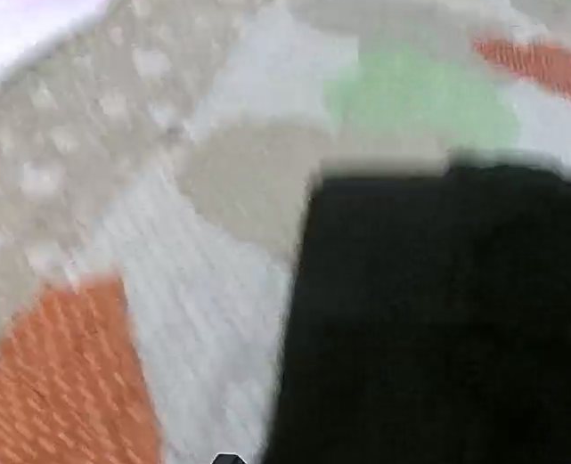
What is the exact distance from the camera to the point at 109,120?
9.41 inches

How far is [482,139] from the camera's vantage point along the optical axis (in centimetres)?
23.8

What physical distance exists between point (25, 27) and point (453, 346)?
1.174ft

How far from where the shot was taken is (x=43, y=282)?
16.7 centimetres

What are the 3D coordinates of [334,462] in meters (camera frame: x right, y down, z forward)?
(0.008, 0.042, 0.094)

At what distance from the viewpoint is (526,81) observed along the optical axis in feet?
0.932

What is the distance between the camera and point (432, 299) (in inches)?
4.44

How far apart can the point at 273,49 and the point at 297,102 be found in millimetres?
56

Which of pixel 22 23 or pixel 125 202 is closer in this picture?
pixel 125 202

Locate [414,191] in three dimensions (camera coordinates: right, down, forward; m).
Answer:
(0.031, -0.010, 0.130)

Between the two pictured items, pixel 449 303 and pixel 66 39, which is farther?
pixel 66 39

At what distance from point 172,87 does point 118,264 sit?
0.114 metres

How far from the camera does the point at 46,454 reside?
124 mm

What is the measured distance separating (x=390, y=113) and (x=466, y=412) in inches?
6.89

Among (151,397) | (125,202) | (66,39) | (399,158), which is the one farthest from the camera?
(66,39)

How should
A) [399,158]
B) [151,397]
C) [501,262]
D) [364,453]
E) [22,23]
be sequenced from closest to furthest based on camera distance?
1. [364,453]
2. [501,262]
3. [151,397]
4. [399,158]
5. [22,23]

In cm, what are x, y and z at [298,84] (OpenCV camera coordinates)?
(0.4, -7.2, 26.4)

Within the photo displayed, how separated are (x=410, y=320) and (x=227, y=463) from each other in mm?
48

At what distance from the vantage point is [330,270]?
0.118m

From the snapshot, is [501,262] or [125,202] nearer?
[501,262]

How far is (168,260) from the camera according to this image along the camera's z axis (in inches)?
7.07

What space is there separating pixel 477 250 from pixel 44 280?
13.2 cm

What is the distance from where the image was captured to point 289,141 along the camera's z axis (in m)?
0.230
